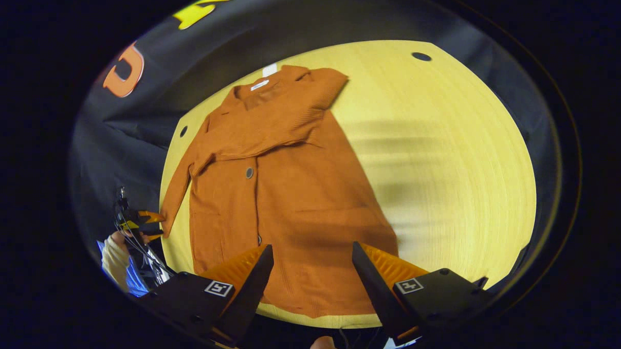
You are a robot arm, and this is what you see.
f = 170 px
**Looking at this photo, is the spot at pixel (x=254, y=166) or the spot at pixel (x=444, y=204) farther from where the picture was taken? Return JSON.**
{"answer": "spot at pixel (x=254, y=166)"}

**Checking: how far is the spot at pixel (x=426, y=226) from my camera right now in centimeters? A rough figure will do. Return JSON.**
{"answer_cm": 17}

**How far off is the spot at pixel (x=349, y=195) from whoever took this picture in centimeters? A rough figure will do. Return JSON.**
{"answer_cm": 21}

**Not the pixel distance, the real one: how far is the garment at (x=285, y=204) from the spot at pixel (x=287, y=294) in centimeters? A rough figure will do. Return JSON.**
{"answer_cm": 17}

